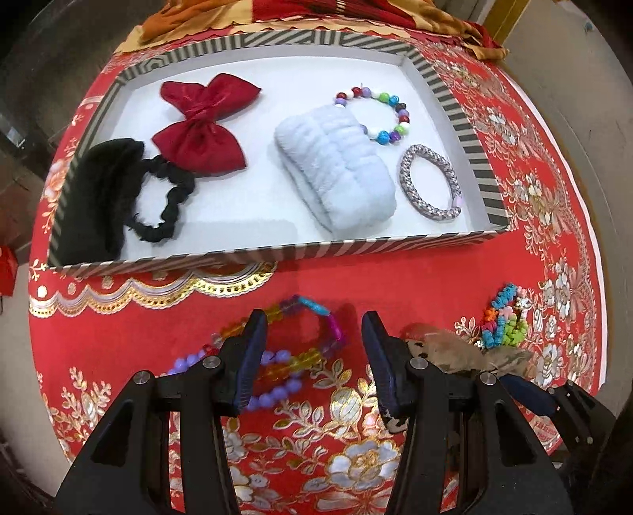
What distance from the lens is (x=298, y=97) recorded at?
0.177 metres

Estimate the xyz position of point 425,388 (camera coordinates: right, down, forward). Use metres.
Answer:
(0.035, 0.041, 0.064)

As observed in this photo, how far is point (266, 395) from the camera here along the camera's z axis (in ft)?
0.389

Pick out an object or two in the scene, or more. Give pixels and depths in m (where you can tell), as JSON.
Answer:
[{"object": "red bow", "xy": [201, 126], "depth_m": 0.141}, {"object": "pale blue fluffy band", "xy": [336, 170]}, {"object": "silver woven bracelet", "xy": [431, 182]}, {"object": "clear coloured bead bracelet", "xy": [300, 313]}, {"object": "black scrunchie", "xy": [158, 206], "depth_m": 0.146}, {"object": "striped tray", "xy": [276, 252], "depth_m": 0.117}]

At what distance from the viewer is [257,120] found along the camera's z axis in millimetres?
168

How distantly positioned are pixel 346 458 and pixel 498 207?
19.7 cm

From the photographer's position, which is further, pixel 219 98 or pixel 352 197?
pixel 219 98

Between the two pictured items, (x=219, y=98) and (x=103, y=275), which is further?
(x=219, y=98)

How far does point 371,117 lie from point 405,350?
180 mm

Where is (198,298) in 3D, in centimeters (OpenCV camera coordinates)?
(-7.1, 2.4, 13.7)

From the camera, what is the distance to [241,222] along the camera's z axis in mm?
148

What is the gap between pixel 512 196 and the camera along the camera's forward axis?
180mm

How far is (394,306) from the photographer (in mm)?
145

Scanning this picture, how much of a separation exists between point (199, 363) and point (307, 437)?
93 millimetres

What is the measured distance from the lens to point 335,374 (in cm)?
13.2

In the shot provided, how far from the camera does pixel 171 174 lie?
0.141 meters

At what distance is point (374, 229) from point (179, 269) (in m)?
0.128

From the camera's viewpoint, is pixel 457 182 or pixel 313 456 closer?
pixel 313 456
